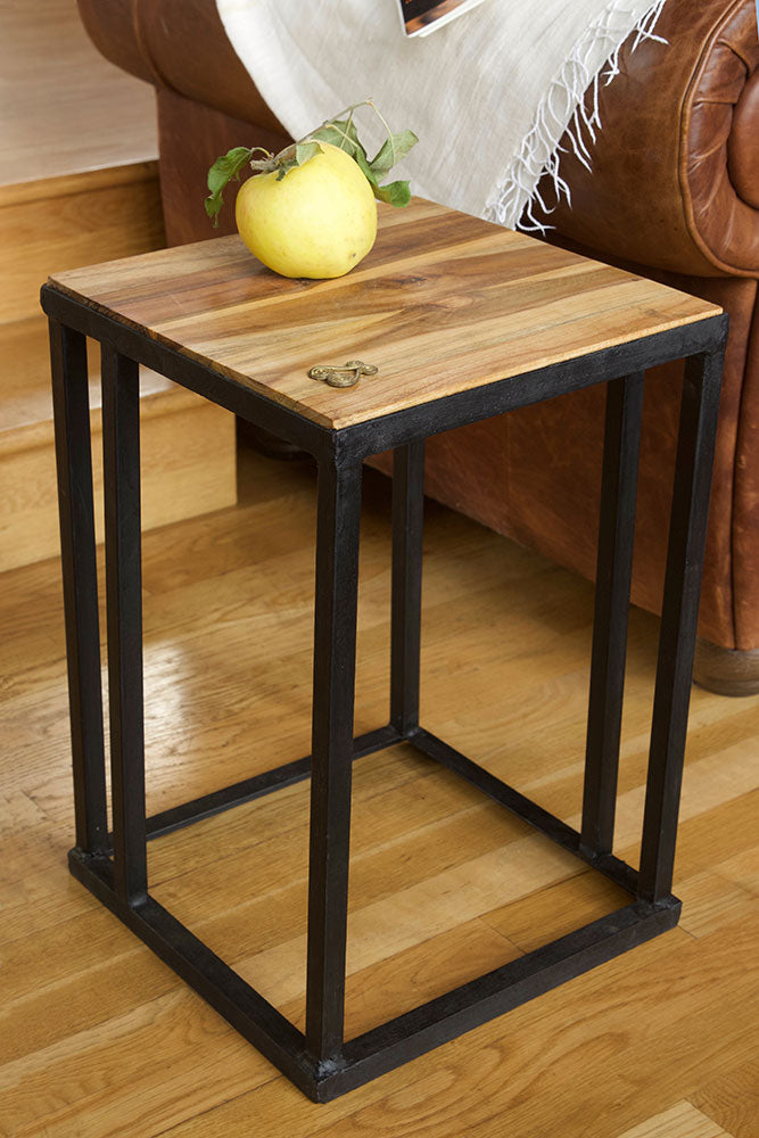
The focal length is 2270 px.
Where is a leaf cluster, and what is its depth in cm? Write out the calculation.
Position in the image: (310, 149)
Edge pixels: (209, 172), (410, 149)
Apparent size = √((410 − 209)² + (172 − 149)²) = 202 px
Physical size ≈ 13.4 cm
Depth = focal length × physical size / apparent size = 2270 × 13.4 / 202 = 150.6 cm
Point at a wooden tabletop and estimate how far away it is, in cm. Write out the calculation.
Position in the image: (387, 313)
Edge pixels: (55, 286), (715, 308)
Apparent size = √((715 − 55)² + (308 − 286)²) = 660 px
Physical size ≈ 42.1 cm
Depth = focal length × physical size / apparent size = 2270 × 42.1 / 660 = 144.8 cm
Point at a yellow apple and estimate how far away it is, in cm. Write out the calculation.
Position in the image: (310, 216)
Edge pixels: (239, 231), (376, 203)
Apparent size = √((376 − 239)² + (231 − 203)²) = 140 px
Physical size ≈ 8.9 cm
Depth = focal length × physical size / apparent size = 2270 × 8.9 / 140 = 144.3 cm
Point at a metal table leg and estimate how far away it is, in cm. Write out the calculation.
Position in the image: (333, 756)
Edge pixels: (324, 1061), (338, 469)
Apparent size = √((338 − 324)² + (1061 − 469)²) = 592 px
Physical size ≈ 36.9 cm
Depth = focal length × physical size / apparent size = 2270 × 36.9 / 592 = 141.5 cm
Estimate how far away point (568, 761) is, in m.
1.872
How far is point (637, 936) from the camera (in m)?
1.647
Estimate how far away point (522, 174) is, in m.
1.767
